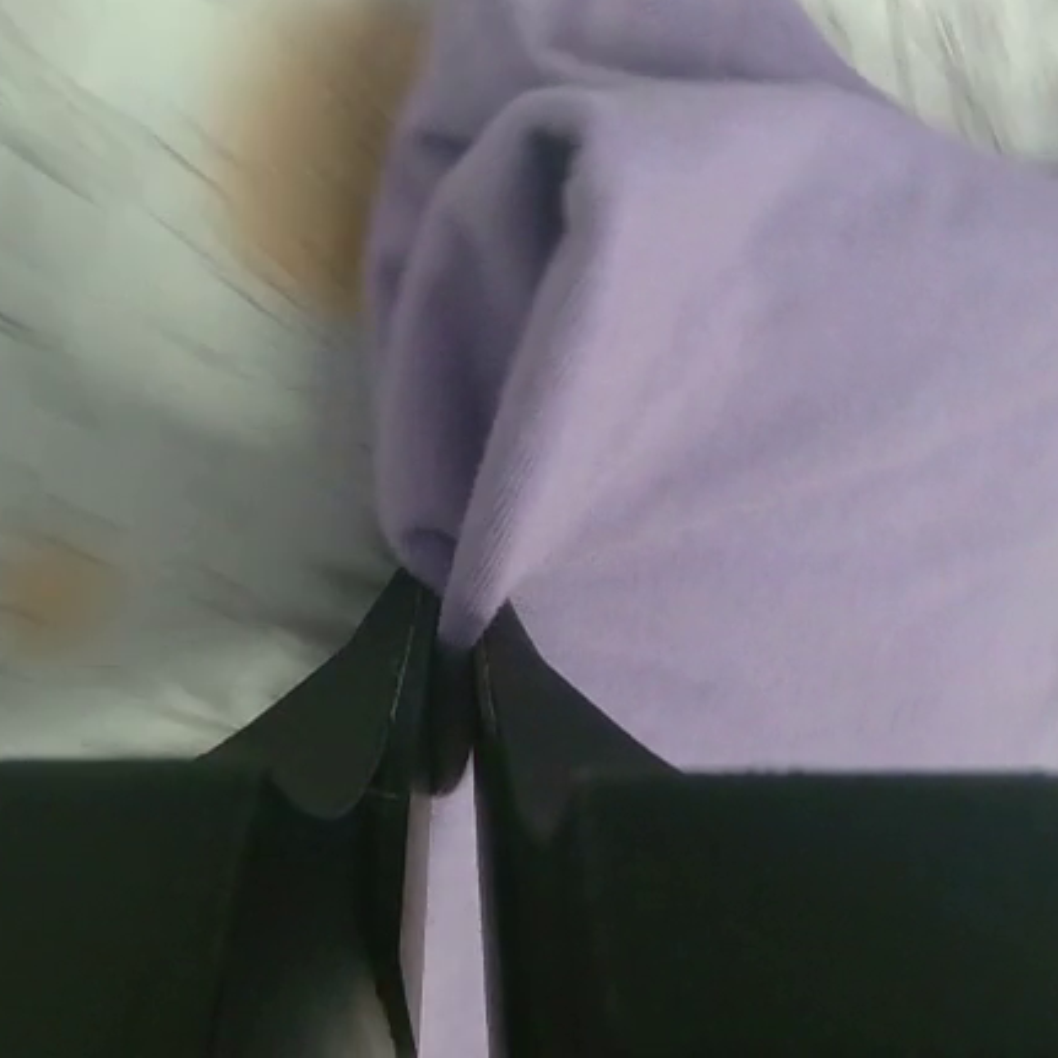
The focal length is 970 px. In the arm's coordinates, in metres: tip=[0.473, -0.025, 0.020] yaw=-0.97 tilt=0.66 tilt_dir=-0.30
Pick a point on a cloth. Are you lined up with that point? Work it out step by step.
Cloth: at (813, 406)
Spot straight below the gripper: (434, 583)
Gap right in the picture ≈ 0.076 m
Gap up in the picture ≈ 0.016 m
Picture right, in the arm's axes = (cos(yaw), sin(yaw)) = (cos(-0.97), sin(-0.97)) = (0.565, -0.825)
Picture up, in the arm's axes = (-sin(yaw), cos(yaw)) = (0.825, 0.565)
Move = gap right × picture right + gap up × picture up = 0.076 × (0.565, -0.825) + 0.016 × (0.825, 0.565) = (0.056, -0.054) m
New position = tip + move = (0.473, -0.025) + (0.056, -0.054) = (0.529, -0.079) m
Length of the move = √(0.056² + (-0.054)²) = 0.078 m
Lined up (within 0.02 m)? 0.078 ≥ 0.02, so no
